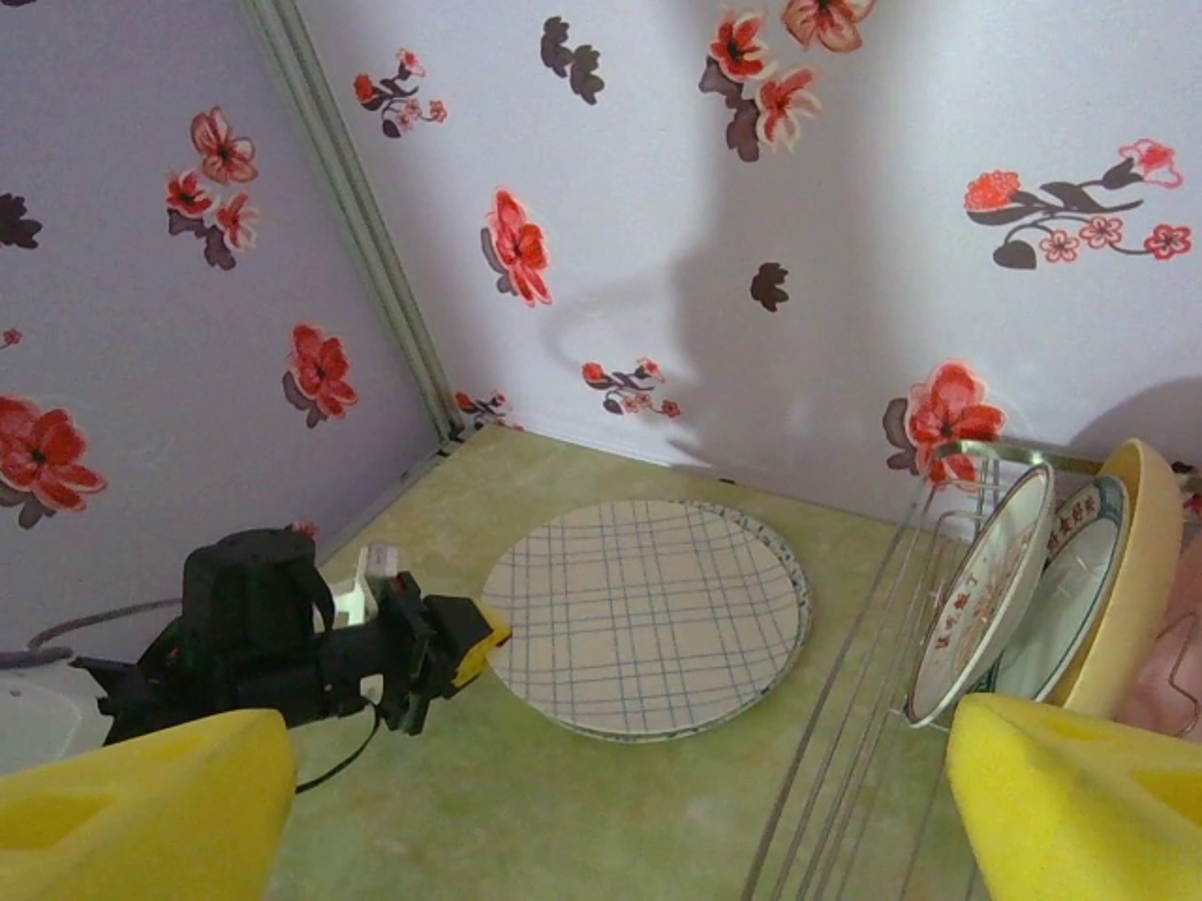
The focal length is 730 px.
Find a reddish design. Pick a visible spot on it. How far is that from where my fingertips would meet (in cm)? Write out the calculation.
Where the fingertips would meet: at (619, 738), depth ≈ 9.3 cm
Reddish design: at (228, 154), depth ≈ 69.3 cm
Ahead = object depth − fingertip depth = 69.3 − 9.3 = 60.0 cm
Right of the fingertips ≈ -36.3 cm
Down from the fingertips ≈ -32.1 cm
Distance = √(ahead² + right² + down²) = √(60.0² + (-36.3)² + (-32.1)²) = 77.1 cm
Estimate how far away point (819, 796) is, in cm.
47.5
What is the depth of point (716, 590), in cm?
60.9
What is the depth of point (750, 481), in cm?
72.2
